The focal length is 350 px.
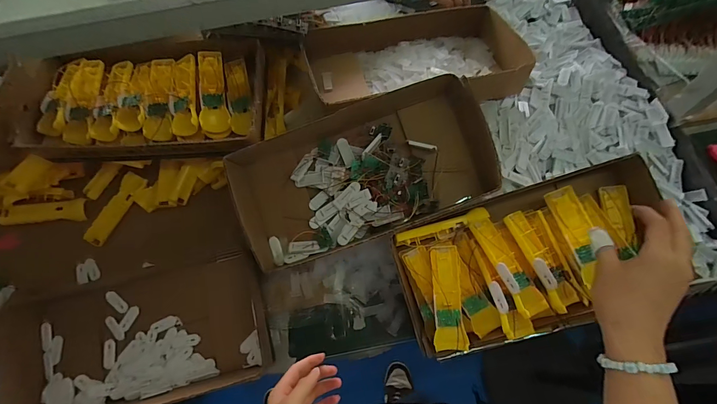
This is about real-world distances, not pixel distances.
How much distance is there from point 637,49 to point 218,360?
3.550 feet

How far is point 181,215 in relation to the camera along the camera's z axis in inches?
28.52

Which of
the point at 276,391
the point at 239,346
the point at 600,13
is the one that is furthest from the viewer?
the point at 600,13

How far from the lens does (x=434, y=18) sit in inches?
30.99

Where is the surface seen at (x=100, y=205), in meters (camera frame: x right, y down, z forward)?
(-0.556, 0.008, 0.757)

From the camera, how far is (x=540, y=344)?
149.6 centimetres

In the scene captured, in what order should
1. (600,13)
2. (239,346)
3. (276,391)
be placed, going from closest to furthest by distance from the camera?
(276,391) → (239,346) → (600,13)

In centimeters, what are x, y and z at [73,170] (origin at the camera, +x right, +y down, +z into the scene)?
(-62.2, -6.9, 76.6)

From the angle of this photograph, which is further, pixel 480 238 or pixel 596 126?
pixel 596 126

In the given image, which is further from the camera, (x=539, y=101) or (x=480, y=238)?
(x=539, y=101)

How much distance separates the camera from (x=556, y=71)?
0.79 metres

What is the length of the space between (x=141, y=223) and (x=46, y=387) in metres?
0.32

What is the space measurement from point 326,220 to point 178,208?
0.33 meters

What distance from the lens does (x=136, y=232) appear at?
0.72 metres

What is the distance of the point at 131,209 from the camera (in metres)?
0.74

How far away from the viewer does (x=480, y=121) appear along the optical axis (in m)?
0.59

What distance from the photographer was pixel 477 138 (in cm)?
60.6

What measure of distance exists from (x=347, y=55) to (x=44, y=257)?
0.76 metres

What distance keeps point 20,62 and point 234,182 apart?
0.55 metres

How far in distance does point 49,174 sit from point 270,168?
18.87 inches

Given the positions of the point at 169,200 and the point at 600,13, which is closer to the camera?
the point at 169,200

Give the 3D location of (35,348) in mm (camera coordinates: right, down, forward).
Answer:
(-578, 262, 628)

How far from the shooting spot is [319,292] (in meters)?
0.66
